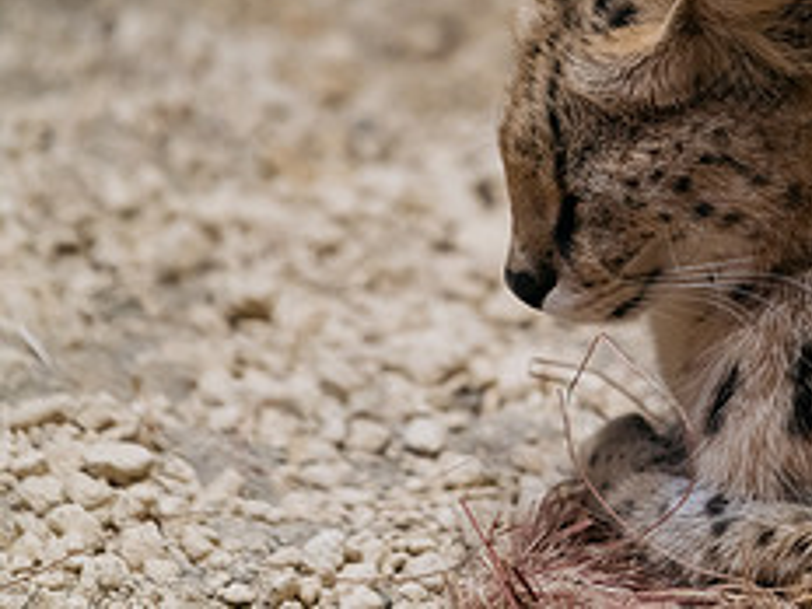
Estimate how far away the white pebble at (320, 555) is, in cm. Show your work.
Edge pixels: (323, 528), (323, 575)
Physical size ~ 7.1 cm
Size in the image = 575 - 528 = 47 px
Focal length ~ 4660 px
Distance = focal length * physical size / size in the image = 4660 * 7.1 / 47 = 704.0 cm
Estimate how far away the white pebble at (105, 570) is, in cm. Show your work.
Edge pixels: (80, 573), (129, 573)
Physical size ~ 7.1 cm
Size in the image = 129 - 80 = 49 px
Distance = focal length * physical size / size in the image = 4660 * 7.1 / 49 = 675.2 cm
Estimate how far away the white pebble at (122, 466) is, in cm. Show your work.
Edge pixels: (81, 459), (154, 465)
Physical size ~ 11.6 cm
Size in the image = sqrt((154 - 81)**2 + (465 - 459)**2) = 73 px
Distance = focal length * physical size / size in the image = 4660 * 11.6 / 73 = 740.5 cm
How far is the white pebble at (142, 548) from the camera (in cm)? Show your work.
Edge pixels: (142, 523), (142, 569)
Physical size ~ 6.8 cm
Size in the image = 569 - 523 = 46 px
Distance = focal length * physical size / size in the image = 4660 * 6.8 / 46 = 688.9 cm
